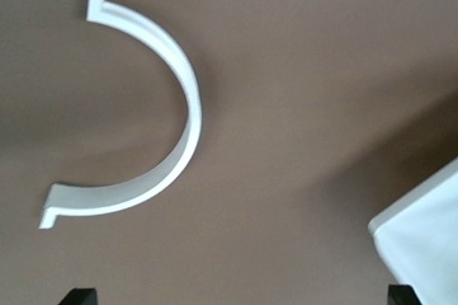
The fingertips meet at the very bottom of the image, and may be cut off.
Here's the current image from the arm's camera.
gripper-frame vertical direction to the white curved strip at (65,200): down
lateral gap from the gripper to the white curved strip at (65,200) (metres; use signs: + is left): 0.149
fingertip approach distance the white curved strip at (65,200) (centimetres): 20.3
